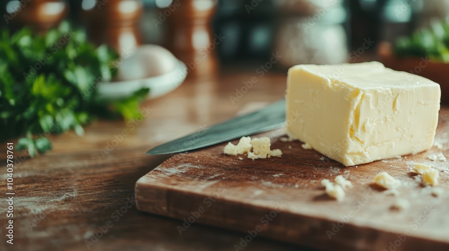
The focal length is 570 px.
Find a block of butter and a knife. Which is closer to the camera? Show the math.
Block of butter: pixel (361, 111), depth ≈ 41.7 cm
Knife: pixel (228, 130), depth ≈ 48.6 cm
Comparison: 41.7 < 48.6
Answer: block of butter
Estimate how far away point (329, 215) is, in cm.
35.7
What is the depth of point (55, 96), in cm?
51.6
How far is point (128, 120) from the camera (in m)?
0.582
